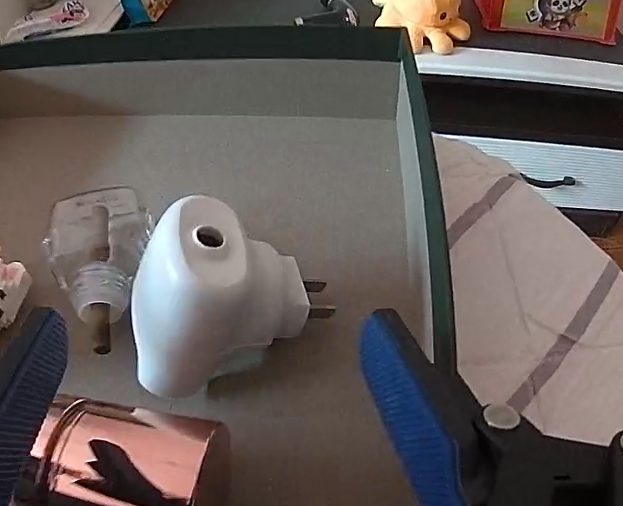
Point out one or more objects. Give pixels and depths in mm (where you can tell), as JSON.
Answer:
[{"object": "low cabinet", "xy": [536, 83], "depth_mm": 866}, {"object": "orange plush octopus", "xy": [424, 4], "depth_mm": 857}, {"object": "dark-rimmed box", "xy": [178, 43], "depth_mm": 241}, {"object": "rose-gold cylinder", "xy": [128, 474], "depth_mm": 114}, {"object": "clear glass bottle", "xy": [99, 250]}]

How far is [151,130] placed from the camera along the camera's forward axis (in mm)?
268

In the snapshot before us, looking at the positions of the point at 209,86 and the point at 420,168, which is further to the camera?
the point at 209,86

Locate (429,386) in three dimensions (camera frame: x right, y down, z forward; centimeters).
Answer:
(2.2, 2.5, 9.2)

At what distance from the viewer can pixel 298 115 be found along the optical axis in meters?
0.272

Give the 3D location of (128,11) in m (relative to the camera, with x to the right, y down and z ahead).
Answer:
(-0.395, -0.538, 0.999)

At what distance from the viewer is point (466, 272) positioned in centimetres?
20.8

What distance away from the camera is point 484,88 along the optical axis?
37.27 inches

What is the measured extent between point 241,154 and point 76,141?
0.322 ft

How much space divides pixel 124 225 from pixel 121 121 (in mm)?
106

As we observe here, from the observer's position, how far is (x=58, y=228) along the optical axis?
0.193 meters

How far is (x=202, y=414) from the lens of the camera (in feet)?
0.557

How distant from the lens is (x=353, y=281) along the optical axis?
20.6 cm

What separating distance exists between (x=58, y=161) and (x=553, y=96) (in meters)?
0.985

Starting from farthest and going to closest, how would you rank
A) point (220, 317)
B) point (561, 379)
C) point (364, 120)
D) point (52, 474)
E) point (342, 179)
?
point (364, 120), point (342, 179), point (561, 379), point (220, 317), point (52, 474)

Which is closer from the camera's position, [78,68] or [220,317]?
[220,317]

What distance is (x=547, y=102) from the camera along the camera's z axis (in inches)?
37.35

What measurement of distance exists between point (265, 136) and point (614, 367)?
7.94 inches
